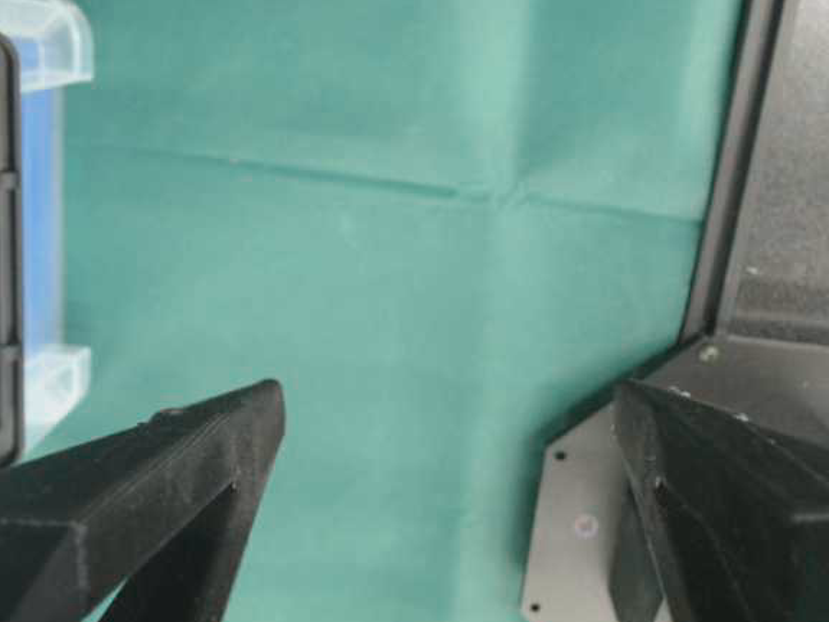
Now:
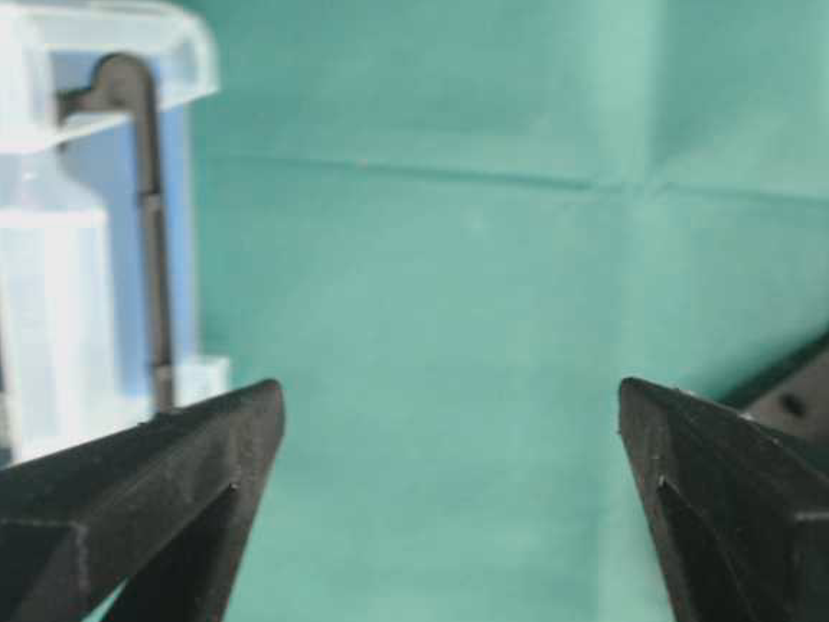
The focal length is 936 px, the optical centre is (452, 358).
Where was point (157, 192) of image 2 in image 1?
[13, 170]
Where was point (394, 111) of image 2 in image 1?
[267, 110]
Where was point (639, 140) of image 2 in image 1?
[503, 152]
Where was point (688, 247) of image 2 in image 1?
[548, 257]
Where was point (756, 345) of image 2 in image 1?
[609, 354]
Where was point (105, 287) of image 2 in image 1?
out of view
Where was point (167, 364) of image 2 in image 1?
[16, 346]
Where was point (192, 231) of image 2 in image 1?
[59, 218]
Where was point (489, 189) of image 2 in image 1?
[359, 192]
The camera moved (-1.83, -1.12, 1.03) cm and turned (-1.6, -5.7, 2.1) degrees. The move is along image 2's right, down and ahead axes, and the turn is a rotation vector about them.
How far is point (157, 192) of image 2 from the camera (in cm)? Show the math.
Match in image 1: (13, 170)
Lens distortion: small
Corrected for the turn = (13, 170) rotated by (1.6, 5.7, -2.1) degrees = (113, 165)
Shift in x = 113 − 157 = -44 px
Pixels from centre = 113 − 452 = -339 px
Depth = (focal length × move right − pixels from centre × move ahead) ÷ shift = (936 × (-1.83) − (-339) × 1.03) ÷ (-44) = (-1712.88 − (-349.17)) ÷ (-44) = -1363.71 ÷ (-44) = 31.0 cm
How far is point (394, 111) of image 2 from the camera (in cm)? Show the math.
Match in image 1: (267, 110)
Lens distortion: small
Corrected for the turn = (267, 110) rotated by (1.6, 5.7, -2.1) degrees = (352, 91)
Shift in x = 352 − 394 = -42 px
Pixels from centre = 352 − 452 = -100 px
Depth = (focal length × move right − pixels from centre × move ahead) ÷ shift = (936 × (-1.83) − (-100) × 1.03) ÷ (-42) = (-1712.88 − (-103)) ÷ (-42) = -1609.88 ÷ (-42) = 38.3 cm
